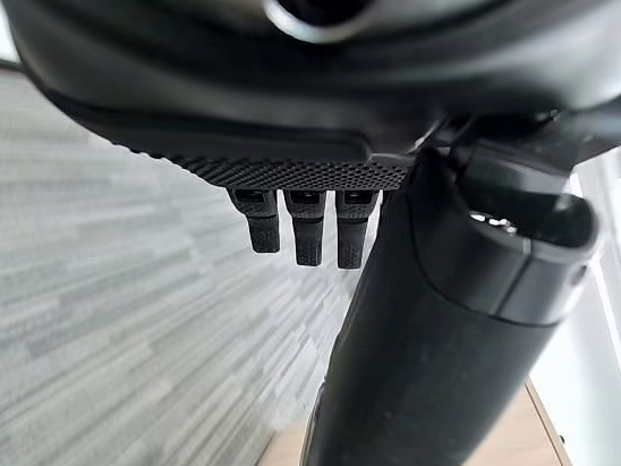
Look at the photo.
How far is point 366,162 from where the picture was taken? (Unit: inches) Return JSON.
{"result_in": 2.9}
From the camera, how far is point 223,162? (Unit: inches) Return JSON.
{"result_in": 3.2}
Estimate depth: point 402,81. (Unit: inches) Return JSON.
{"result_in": 1.9}
I want to know how far point 532,151 is from the camera. (Unit: inches) Return JSON.
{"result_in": 2.0}
From the camera, how far is point 501,400? (Unit: inches) Return JSON.
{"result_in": 2.4}
Give an estimate of the distance between point 366,162 and point 223,162. (Unit: inches) Return JSON.
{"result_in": 1.3}
